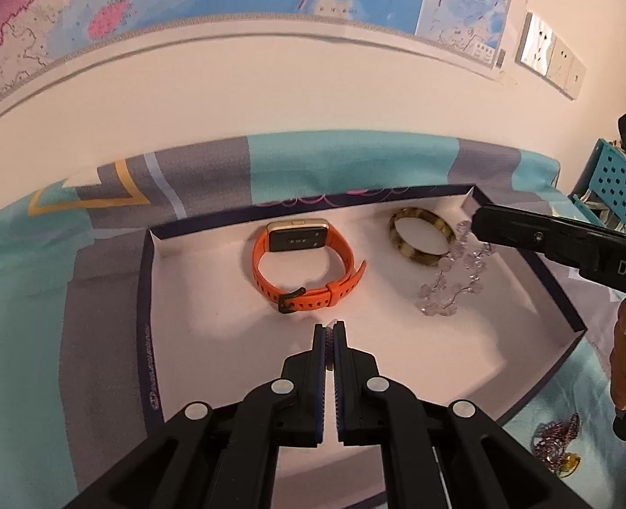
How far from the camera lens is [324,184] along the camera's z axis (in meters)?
0.27

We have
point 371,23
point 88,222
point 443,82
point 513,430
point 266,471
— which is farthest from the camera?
point 443,82

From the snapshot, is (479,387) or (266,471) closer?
(266,471)

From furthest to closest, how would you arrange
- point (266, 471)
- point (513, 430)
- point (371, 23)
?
point (371, 23) > point (513, 430) > point (266, 471)

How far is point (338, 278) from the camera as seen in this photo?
18.7cm

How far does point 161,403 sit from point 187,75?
230 millimetres

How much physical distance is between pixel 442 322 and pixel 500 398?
0.232 ft

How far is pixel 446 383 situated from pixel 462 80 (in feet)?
1.05

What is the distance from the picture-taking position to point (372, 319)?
0.555 feet

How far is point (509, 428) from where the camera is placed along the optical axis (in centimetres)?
12.0

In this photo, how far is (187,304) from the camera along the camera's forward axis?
0.16 m

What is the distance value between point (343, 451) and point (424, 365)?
0.236 ft

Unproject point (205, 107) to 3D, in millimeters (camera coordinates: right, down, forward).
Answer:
(-93, -126, 201)

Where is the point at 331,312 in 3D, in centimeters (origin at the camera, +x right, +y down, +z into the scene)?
(1.1, 3.6, 17.0)

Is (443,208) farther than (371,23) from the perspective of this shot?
Yes

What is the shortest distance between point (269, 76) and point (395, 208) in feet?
0.52

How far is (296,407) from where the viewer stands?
7.2cm

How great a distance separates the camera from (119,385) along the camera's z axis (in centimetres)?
12.0

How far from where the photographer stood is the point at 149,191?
0.21 meters

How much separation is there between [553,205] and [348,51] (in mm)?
389

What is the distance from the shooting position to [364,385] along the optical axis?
0.08 metres

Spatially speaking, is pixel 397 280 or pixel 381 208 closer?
pixel 397 280

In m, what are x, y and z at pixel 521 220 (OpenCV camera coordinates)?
(0.105, -0.018, 0.110)
